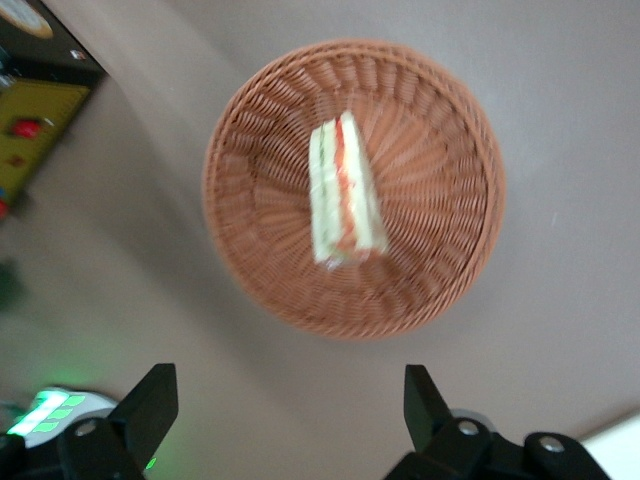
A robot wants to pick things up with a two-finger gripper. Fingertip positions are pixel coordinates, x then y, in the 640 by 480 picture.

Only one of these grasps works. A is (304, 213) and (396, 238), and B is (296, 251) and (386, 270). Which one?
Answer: A

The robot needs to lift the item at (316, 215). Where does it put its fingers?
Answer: [[297, 227], [383, 197]]

